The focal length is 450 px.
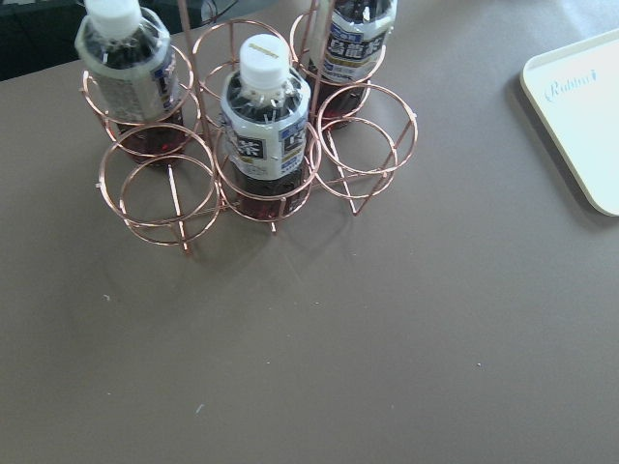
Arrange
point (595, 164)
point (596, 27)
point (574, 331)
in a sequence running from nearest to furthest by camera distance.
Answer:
point (574, 331) → point (595, 164) → point (596, 27)

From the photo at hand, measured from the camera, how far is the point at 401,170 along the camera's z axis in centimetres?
51.4

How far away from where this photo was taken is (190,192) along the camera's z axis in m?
0.482

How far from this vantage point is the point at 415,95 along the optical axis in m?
0.540

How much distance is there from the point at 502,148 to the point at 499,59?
123 mm

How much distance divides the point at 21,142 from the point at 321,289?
14.01 inches

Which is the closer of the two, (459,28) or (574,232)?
(574,232)

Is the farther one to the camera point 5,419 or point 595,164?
point 595,164

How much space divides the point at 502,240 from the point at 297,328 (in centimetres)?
24.9

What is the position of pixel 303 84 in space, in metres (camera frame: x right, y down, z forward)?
(-0.005, -0.109, 0.328)

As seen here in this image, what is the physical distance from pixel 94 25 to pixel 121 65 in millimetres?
30

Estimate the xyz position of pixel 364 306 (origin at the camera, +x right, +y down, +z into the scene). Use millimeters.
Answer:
(57, 76, 470)

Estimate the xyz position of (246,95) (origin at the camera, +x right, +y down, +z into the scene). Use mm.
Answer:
(-44, -97, 312)

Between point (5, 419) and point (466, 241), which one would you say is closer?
point (5, 419)

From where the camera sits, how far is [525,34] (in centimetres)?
58.0

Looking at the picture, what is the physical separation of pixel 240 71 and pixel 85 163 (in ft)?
0.857

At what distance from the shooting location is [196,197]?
48.1 centimetres

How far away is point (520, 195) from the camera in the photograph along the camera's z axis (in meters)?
0.520

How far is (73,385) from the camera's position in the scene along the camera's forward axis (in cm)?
42.3

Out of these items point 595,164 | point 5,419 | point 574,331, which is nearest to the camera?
point 5,419

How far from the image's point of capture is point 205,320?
451 mm

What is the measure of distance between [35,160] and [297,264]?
0.298 meters

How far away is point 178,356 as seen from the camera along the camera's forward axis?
0.439 meters
